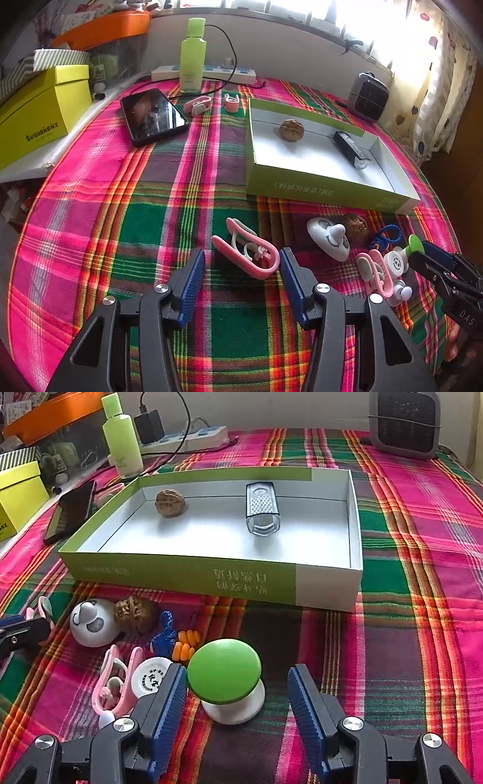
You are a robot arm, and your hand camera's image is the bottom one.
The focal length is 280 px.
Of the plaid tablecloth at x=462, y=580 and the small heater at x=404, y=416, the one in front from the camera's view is the plaid tablecloth.
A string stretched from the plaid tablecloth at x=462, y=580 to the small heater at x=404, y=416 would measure 29.7 cm.
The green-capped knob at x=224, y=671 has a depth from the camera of 11.6 cm.
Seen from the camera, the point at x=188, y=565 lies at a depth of 17.1 cm.
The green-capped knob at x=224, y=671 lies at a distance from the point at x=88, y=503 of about 35.1 cm.
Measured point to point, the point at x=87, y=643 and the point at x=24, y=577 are 19.7 cm apart.
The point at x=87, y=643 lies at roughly 15.9 cm from the camera.
